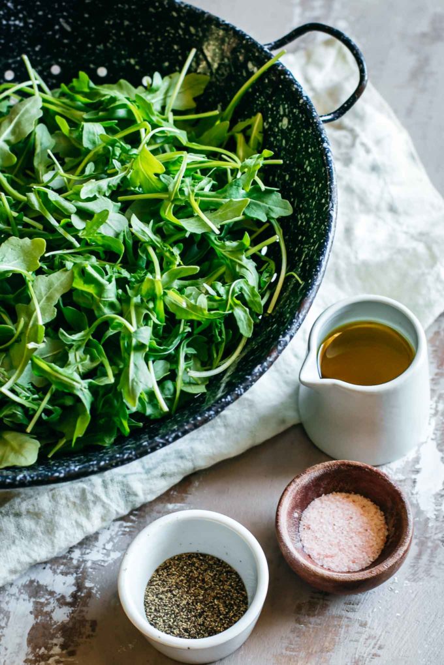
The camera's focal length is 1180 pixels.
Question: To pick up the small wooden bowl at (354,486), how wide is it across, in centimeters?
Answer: The small wooden bowl at (354,486): about 7.1cm.

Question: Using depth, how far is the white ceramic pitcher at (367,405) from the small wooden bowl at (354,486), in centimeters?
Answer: That's roughly 4.9cm.

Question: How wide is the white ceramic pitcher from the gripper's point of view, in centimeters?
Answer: Approximately 6.9cm.

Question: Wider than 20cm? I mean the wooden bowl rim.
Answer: No

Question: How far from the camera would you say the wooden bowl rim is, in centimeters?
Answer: Close to 58.9cm.

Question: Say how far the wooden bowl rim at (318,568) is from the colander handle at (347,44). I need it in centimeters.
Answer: Close to 28.7cm.

